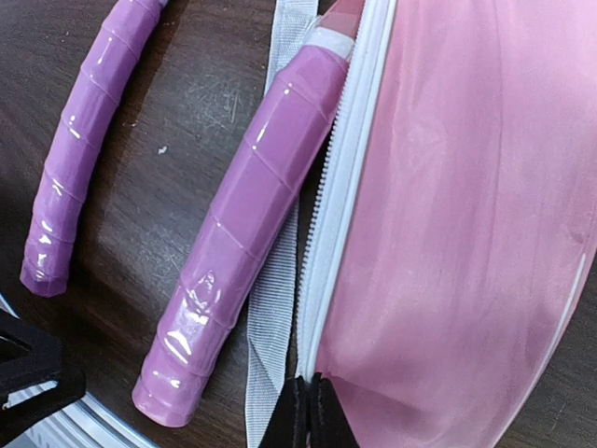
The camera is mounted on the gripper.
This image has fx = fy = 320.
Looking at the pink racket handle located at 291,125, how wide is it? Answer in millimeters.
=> 24 mm.
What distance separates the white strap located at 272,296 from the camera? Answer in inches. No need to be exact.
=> 5 in.
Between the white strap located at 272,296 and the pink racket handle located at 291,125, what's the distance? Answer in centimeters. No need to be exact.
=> 6 cm.
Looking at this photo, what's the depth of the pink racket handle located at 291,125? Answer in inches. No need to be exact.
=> 4 in.
